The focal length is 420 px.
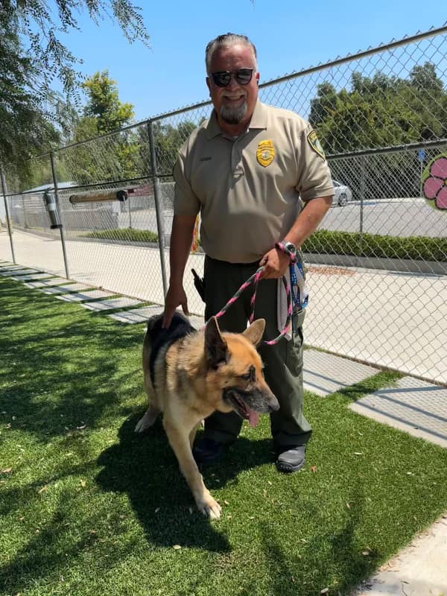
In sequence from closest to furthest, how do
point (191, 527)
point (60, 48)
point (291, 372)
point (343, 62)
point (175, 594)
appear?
point (175, 594)
point (191, 527)
point (291, 372)
point (343, 62)
point (60, 48)

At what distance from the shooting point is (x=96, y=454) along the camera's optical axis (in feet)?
10.6

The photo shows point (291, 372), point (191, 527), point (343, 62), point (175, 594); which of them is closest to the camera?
point (175, 594)

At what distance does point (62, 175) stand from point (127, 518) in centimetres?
888

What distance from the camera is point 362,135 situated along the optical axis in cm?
416

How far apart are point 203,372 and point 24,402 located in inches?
100

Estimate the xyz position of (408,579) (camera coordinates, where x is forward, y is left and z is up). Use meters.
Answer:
(2.06, -0.91, -1.38)

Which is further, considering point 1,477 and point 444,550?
point 1,477

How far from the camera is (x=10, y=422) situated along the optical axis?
3746mm

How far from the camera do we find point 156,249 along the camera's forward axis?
1388 centimetres

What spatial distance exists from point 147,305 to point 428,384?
494cm

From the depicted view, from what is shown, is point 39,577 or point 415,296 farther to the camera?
point 415,296

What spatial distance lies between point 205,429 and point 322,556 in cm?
125

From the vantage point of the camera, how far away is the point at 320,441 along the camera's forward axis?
3250mm

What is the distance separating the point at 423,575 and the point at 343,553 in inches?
15.1

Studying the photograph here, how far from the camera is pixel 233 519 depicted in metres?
2.53

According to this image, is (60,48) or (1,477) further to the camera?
(60,48)

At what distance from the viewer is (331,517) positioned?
248 centimetres

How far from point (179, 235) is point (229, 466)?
170 centimetres

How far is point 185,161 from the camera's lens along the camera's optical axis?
9.22 feet

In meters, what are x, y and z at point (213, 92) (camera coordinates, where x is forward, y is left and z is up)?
(2.57, 0.06, 1.26)

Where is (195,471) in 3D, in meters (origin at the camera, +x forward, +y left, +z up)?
(2.63, 0.18, -1.09)

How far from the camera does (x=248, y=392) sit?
2.34 meters
